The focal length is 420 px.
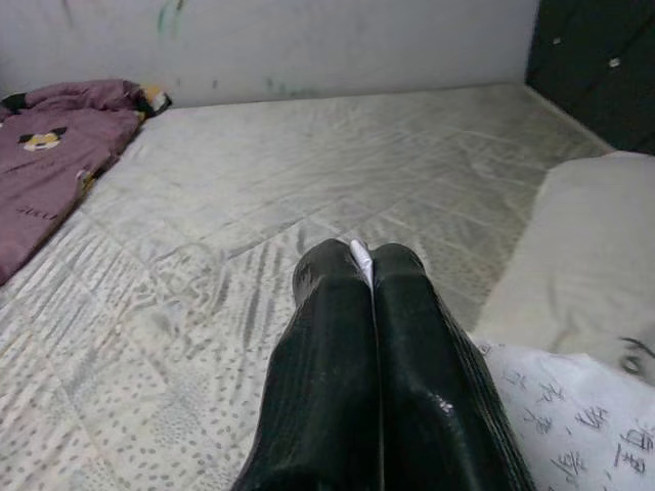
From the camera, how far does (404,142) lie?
3.420 ft

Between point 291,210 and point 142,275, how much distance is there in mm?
299

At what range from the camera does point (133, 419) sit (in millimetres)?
492

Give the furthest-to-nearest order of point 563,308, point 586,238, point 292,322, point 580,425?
point 586,238 → point 563,308 → point 580,425 → point 292,322

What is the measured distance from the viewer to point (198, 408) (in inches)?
19.60

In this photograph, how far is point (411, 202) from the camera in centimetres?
82.7

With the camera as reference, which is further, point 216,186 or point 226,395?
point 216,186

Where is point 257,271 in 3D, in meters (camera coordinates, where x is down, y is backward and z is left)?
(0.049, -0.689, 0.116)

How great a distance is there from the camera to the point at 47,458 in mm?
465

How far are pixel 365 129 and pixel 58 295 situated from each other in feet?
2.647

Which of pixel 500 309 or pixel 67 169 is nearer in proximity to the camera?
pixel 500 309

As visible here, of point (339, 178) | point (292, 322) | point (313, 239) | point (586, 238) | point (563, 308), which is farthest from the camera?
point (339, 178)

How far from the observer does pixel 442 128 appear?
3.590ft

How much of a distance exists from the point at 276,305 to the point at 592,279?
1.331ft

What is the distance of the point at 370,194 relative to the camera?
2.812ft

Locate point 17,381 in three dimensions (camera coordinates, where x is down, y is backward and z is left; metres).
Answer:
(0.185, -0.551, 0.411)

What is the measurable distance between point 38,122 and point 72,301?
2.788ft

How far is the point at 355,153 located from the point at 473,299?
52.1 cm

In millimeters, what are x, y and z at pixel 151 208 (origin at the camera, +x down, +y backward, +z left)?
(-72, -878, 372)

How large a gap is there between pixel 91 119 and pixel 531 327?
129.2 centimetres

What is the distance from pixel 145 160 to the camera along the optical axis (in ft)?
3.509

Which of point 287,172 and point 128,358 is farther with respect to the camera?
point 287,172

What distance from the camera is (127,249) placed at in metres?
0.769
